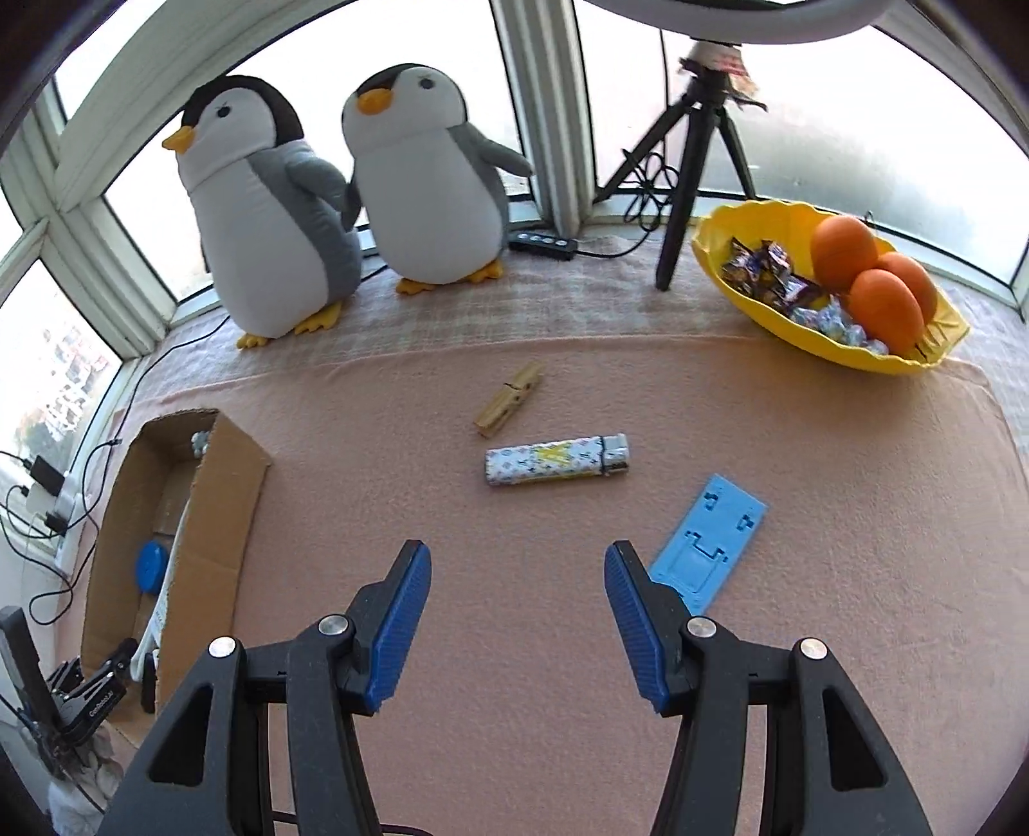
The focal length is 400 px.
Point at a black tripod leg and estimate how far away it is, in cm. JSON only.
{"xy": [737, 149], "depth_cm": 24.0}
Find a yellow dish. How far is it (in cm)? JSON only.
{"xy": [755, 222], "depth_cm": 27.9}
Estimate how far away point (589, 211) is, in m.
0.348
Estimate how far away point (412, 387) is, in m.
0.285
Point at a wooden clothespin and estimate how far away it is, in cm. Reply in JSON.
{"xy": [516, 390], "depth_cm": 25.1}
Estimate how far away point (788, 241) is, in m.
0.283
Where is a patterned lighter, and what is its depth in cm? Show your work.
Pixel: (598, 454)
Endpoints: (485, 467), (628, 452)
Apparent size = √((628 − 485)² + (467 − 452)²) = 144 px
Physical size ≈ 8.2 cm
Depth = focal length × physical size / apparent size = 400 × 8.2 / 144 = 22.8 cm
